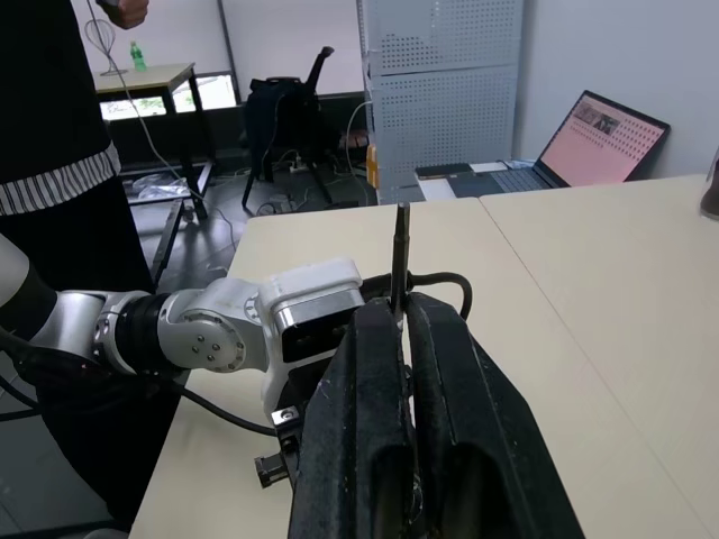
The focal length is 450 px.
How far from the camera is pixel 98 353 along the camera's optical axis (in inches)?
12.83

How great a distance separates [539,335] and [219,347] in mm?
324

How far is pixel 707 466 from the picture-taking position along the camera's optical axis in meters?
0.319

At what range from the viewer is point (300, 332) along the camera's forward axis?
0.194 metres

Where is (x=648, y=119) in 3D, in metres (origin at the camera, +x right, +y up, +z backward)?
(0.615, 0.312, -0.907)

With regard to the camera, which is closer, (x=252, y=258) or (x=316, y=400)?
(x=316, y=400)

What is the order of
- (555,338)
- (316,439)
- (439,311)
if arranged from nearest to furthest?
(316,439) < (439,311) < (555,338)

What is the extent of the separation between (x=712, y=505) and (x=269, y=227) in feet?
2.056

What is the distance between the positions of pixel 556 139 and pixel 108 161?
3.518 feet

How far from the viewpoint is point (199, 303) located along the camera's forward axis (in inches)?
11.77

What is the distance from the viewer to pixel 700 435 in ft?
1.116

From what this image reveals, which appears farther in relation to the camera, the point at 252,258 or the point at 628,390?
the point at 252,258

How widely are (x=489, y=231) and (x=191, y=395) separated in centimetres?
48.9

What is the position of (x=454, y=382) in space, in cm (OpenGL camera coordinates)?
(1.5, -1.7, -6.7)

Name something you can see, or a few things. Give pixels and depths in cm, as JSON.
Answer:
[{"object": "rod", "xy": [401, 240], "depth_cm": 10.4}]

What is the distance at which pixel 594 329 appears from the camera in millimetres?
453

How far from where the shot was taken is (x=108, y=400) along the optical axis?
13.79 inches

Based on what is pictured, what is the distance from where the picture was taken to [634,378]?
15.47 inches
